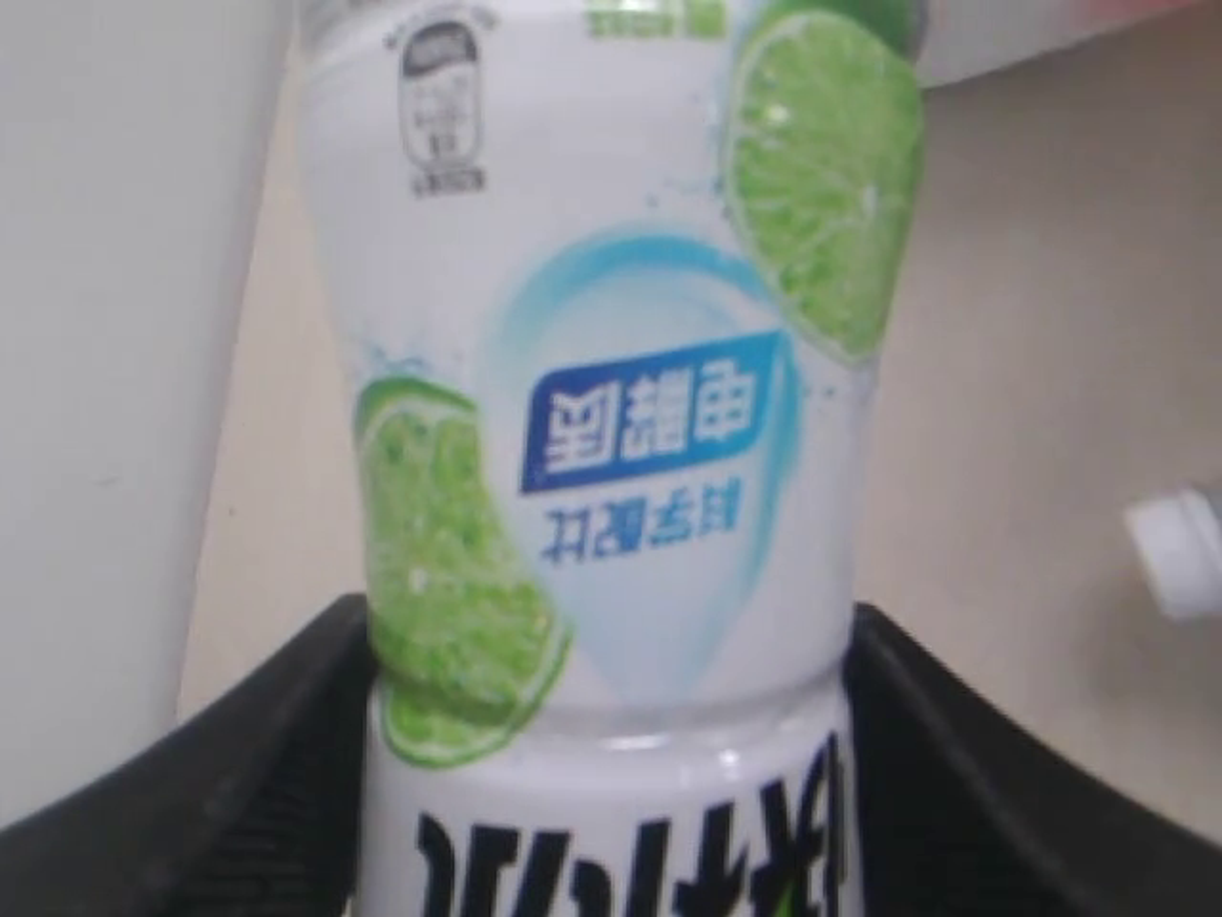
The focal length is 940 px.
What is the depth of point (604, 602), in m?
0.083
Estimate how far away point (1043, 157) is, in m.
0.273
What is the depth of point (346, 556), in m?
0.372
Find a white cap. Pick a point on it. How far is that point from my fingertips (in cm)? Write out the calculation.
Where the fingertips would meet: at (620, 666), depth ~ 12.0 cm
White cap: at (1175, 551), depth ~ 22.7 cm
Forward = object depth - fingertip depth = 22.7 - 12.0 = 10.7 cm
Right of the fingertips ~ 13.4 cm
Down from the fingertips ~ 0.0 cm
Total distance = sqrt(forward**2 + right**2 + down**2) = sqrt(10.7**2 + 13.4**2 + 0.0**2) = 17.1 cm
